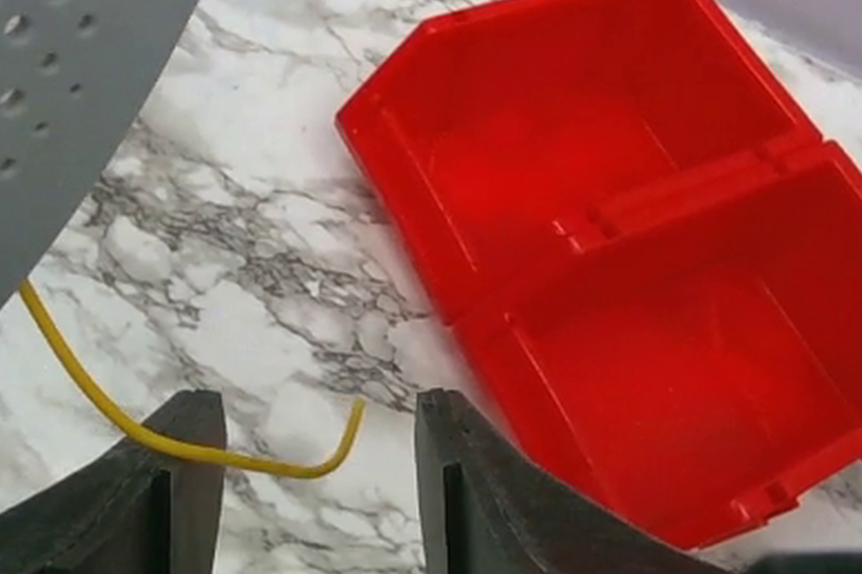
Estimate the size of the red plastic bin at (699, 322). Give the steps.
Actual size ≈ 23.9 cm
Edge pixels: (460, 13), (821, 476)
Size in pixels = √((821 - 460)² + (476 - 13)²) = 587 px
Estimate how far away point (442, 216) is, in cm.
38.0
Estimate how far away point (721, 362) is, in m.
0.406
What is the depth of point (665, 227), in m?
0.350
